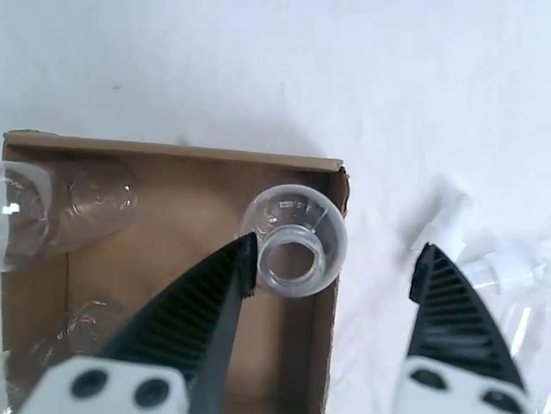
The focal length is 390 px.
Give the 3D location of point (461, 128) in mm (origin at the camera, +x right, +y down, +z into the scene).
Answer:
(101, -45, 221)

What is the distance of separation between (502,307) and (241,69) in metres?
0.205

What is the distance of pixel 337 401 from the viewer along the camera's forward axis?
0.776 feet

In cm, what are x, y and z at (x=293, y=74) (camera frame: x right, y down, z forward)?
(0.6, -7.6, 22.4)

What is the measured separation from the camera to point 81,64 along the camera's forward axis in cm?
23.0

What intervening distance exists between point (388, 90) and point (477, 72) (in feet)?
0.163

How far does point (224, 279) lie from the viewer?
0.378ft

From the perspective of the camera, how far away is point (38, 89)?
0.233 m

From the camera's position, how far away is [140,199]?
23.3 cm

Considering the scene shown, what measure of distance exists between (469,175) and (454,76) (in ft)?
0.185

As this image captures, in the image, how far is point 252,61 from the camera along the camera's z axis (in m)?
0.225

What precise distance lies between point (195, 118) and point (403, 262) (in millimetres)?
149

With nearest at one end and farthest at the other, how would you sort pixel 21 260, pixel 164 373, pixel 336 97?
pixel 164 373 < pixel 21 260 < pixel 336 97

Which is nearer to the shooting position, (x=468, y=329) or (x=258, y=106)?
(x=468, y=329)

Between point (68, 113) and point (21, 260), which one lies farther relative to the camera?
point (68, 113)

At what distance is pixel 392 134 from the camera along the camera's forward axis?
223 mm

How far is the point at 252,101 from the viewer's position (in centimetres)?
22.6

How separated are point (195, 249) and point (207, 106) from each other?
8.5cm

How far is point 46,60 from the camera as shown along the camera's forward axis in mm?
231

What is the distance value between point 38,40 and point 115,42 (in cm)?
4.8

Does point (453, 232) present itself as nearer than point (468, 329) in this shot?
No

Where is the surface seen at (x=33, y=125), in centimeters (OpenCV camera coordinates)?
(-15.1, -4.9, 23.5)

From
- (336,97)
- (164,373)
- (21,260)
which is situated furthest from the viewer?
(336,97)
